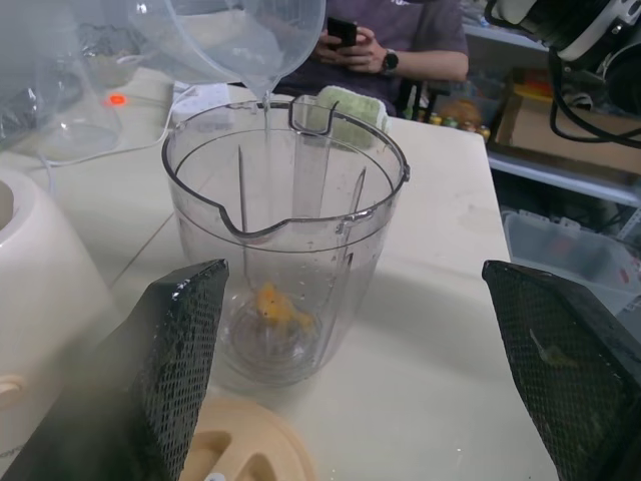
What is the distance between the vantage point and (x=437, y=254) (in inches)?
17.14

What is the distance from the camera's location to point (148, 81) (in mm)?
715

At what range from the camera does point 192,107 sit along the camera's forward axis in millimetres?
615

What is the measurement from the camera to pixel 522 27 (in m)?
0.286

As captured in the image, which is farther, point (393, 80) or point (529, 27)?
point (393, 80)

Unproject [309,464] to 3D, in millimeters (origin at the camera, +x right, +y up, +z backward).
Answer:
(-6, -143, -250)

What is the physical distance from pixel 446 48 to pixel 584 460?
1.111 m

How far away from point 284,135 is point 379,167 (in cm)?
7.1

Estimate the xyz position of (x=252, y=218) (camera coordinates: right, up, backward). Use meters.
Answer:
(-0.050, 0.017, -0.296)

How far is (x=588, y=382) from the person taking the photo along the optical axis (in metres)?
0.062

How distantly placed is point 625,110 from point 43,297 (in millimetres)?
390

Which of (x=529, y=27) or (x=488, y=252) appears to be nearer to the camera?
(x=529, y=27)

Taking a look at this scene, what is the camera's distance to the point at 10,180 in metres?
0.225

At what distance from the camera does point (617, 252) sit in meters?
1.169

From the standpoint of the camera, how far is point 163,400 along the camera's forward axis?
61 mm

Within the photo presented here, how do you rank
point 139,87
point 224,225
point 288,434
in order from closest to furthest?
point 224,225 < point 288,434 < point 139,87

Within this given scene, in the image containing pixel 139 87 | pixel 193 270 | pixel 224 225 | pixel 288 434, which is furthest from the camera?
pixel 139 87

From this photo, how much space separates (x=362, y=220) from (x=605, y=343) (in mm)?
123

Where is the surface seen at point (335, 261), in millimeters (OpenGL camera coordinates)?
(7, -9, -193)

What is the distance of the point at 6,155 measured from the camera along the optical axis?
1.601 feet

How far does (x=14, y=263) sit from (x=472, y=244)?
0.421 m

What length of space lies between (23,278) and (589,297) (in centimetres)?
23.5

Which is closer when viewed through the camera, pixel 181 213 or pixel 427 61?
pixel 181 213
